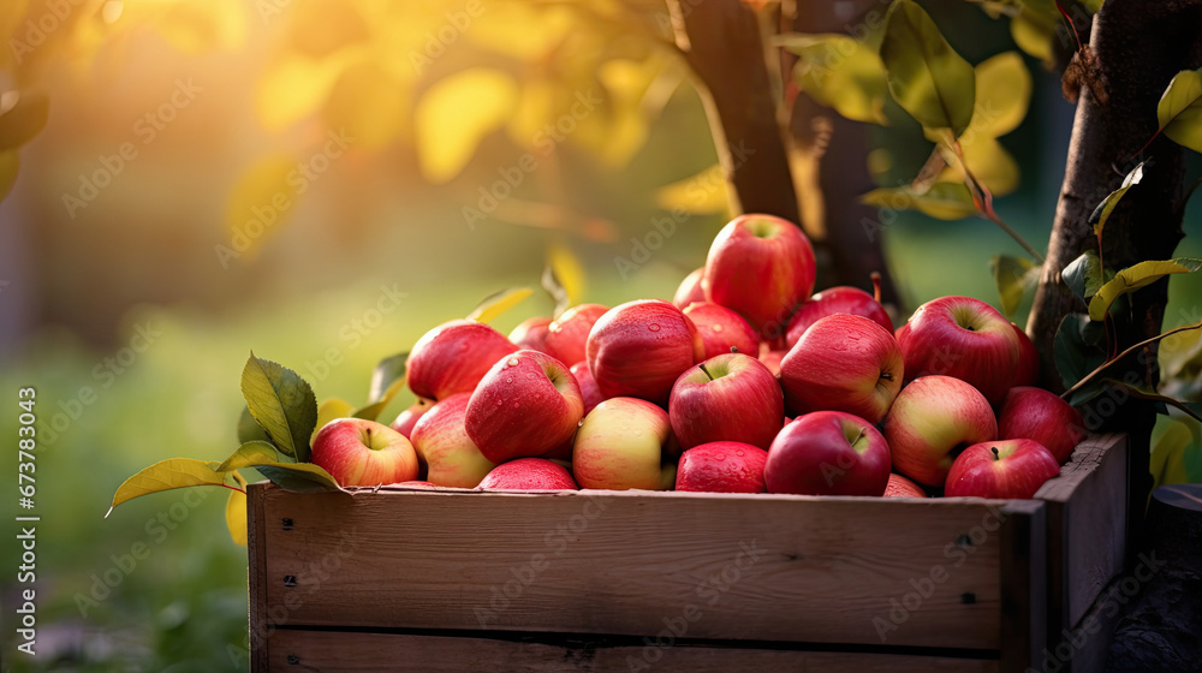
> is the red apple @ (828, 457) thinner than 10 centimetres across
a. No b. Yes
b. Yes
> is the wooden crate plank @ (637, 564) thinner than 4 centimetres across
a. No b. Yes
a. No
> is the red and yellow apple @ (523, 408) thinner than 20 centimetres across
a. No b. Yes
b. Yes
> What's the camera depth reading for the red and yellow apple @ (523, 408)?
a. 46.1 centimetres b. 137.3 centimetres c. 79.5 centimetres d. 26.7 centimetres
c. 79.5 centimetres
